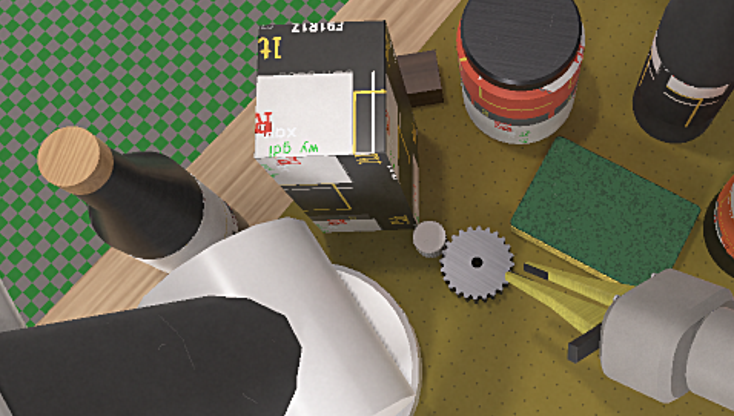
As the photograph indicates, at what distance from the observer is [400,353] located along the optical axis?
2.067 feet

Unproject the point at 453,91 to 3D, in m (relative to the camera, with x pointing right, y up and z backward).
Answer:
(0.064, 0.086, -0.702)

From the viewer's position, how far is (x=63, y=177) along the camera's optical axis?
0.476m

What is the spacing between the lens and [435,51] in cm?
68.0

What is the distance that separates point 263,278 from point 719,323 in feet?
0.760

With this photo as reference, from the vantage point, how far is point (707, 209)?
0.654 m

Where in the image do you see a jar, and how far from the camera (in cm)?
(519,57), 57.4 cm

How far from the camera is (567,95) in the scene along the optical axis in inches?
24.37

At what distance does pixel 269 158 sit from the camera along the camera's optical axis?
1.663ft

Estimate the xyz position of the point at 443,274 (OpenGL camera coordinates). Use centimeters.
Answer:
(5.3, -4.6, -66.1)

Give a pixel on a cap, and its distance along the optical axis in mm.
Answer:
[430, 238], 661 mm

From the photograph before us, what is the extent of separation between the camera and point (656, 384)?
448mm

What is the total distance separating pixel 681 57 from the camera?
21.20 inches
